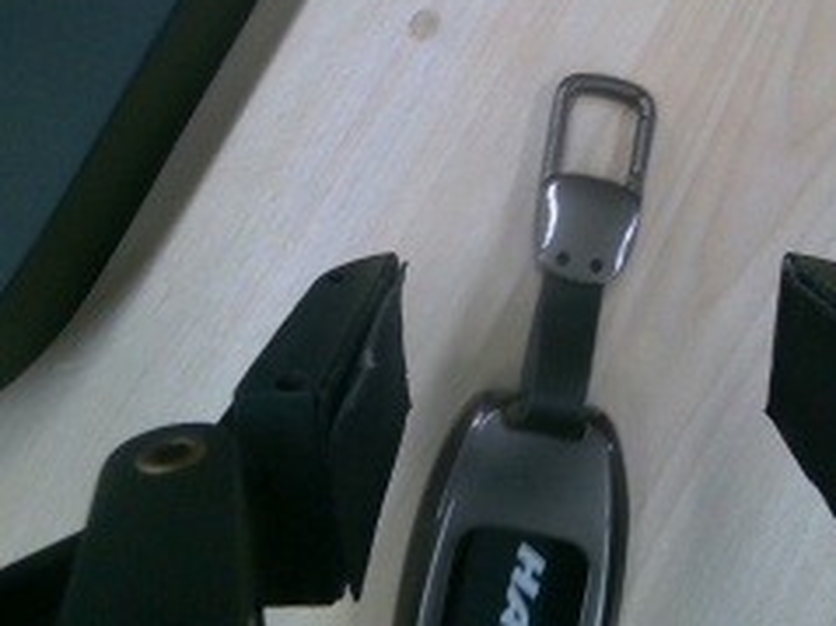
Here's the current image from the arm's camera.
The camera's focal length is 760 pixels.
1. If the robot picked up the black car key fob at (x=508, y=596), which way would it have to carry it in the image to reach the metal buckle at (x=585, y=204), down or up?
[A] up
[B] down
A
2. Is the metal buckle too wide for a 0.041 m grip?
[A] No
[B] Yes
A
